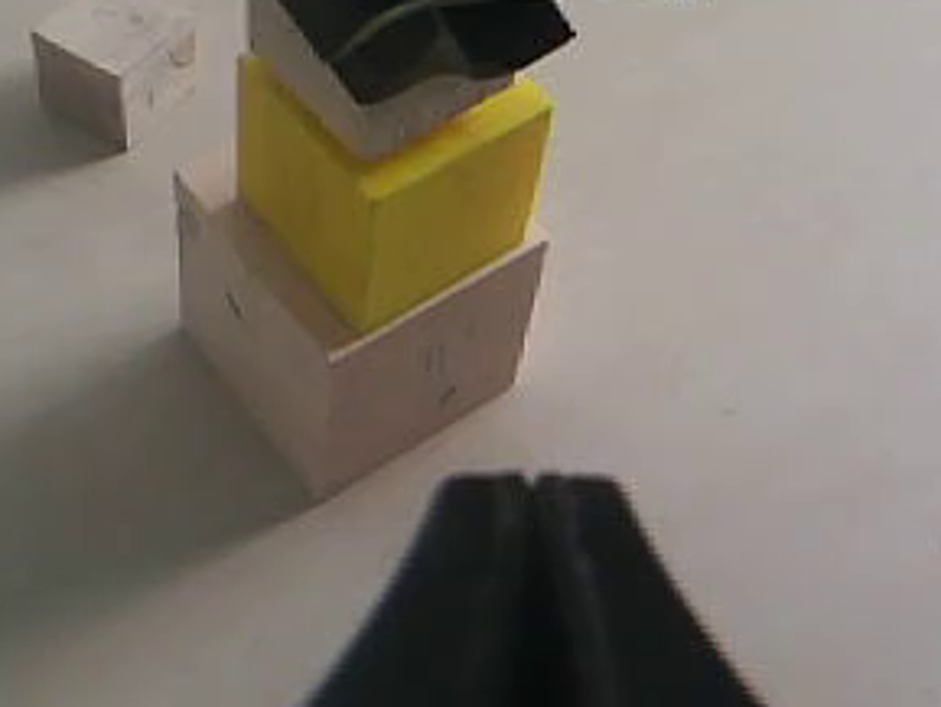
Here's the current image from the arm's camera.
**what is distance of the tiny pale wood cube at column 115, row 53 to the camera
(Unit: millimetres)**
approximately 549 millimetres

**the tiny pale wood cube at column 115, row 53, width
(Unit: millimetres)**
approximately 49 millimetres

